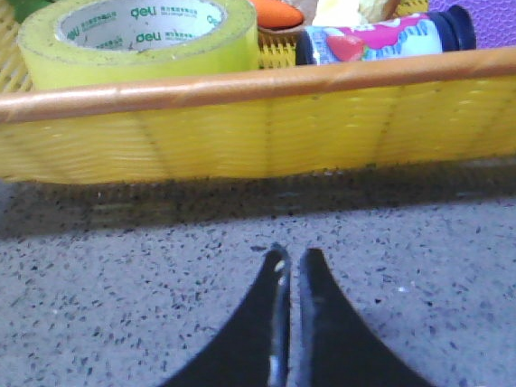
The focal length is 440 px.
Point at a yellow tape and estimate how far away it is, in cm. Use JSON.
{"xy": [145, 32], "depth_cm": 26.2}
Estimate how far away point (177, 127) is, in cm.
15.2
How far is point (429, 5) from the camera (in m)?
0.276
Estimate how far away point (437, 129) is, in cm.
17.3
